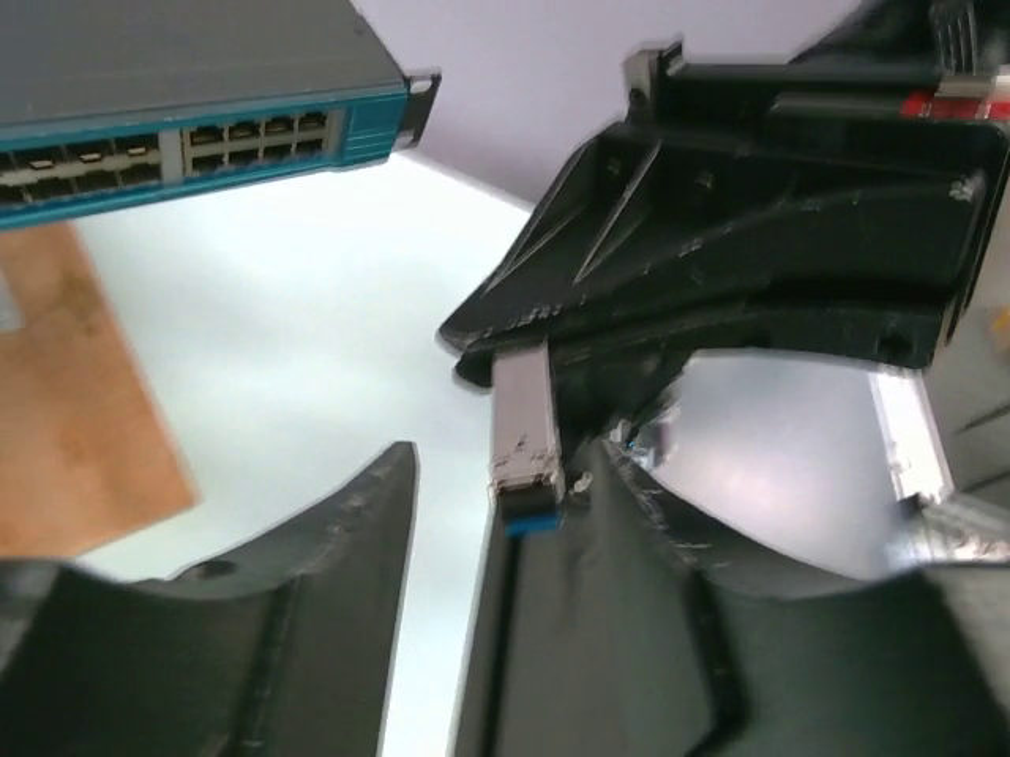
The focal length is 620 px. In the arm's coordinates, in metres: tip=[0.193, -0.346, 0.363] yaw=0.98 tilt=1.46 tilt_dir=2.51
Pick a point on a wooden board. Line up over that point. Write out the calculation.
Wooden board: pixel (92, 472)
Going straight down, the gripper lands at: (502, 456)
Gap right in the image ≈ -0.171 m
Gap up in the image ≈ 0.108 m (measured in the arm's xy plane; from this camera angle, the point appears below the landing spot)
Image right, in the arm's axes = (cos(yaw), sin(yaw)) = (cos(0.98), sin(0.98)) = (0.557, 0.830)
Image up, in the arm's axes = (-sin(yaw), cos(yaw)) = (-0.830, 0.557)
Move = gap right × image right + gap up × image up = -0.171 × (0.557, 0.830) + 0.108 × (-0.830, 0.557) = (-0.185, -0.082) m
Goal = tip + move = (0.193, -0.346) + (-0.185, -0.082) = (0.008, -0.428) m
Distance to move = √((-0.185)² + (-0.082)²) = 0.202 m
Lined up already (within 0.02 m)? 0.202 ≥ 0.02, so no
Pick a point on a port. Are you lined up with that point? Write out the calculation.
Port: pixel (209, 134)
Going straight down, the gripper lands at: (502, 456)
Gap right in the image ≈ -0.100 m
Gap up in the image ≈ 0.133 m
Image right, in the arm's axes = (cos(yaw), sin(yaw)) = (cos(0.98), sin(0.98)) = (0.557, 0.830)
Image up, in the arm's axes = (-sin(yaw), cos(yaw)) = (-0.830, 0.557)
Move = gap right × image right + gap up × image up = -0.100 × (0.557, 0.830) + 0.133 × (-0.830, 0.557) = (-0.166, -0.009) m
Goal = tip + move = (0.193, -0.346) + (-0.166, -0.009) = (0.027, -0.355) m
Distance to move = √((-0.166)² + (-0.009)²) = 0.166 m
Lined up (within 0.02 m)? 0.166 ≥ 0.02, so no
